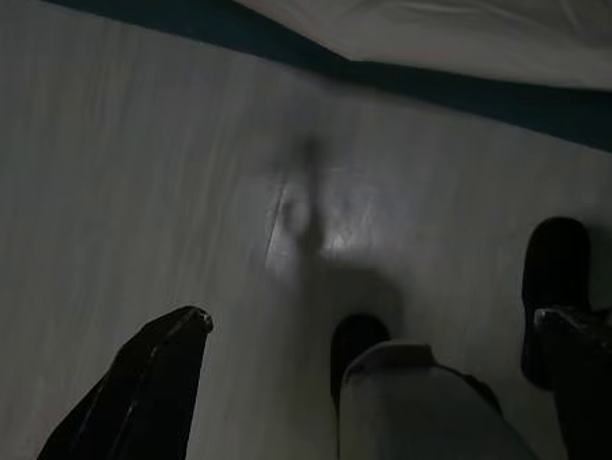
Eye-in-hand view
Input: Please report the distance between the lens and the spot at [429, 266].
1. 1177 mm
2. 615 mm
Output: 2.
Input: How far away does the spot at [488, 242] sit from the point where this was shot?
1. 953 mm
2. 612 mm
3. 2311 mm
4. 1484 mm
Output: 2.
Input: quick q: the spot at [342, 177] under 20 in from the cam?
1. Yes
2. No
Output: 2.
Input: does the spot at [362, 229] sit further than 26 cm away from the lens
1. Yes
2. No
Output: 1.
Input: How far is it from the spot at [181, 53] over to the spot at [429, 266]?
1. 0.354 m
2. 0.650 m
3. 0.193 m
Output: 1.
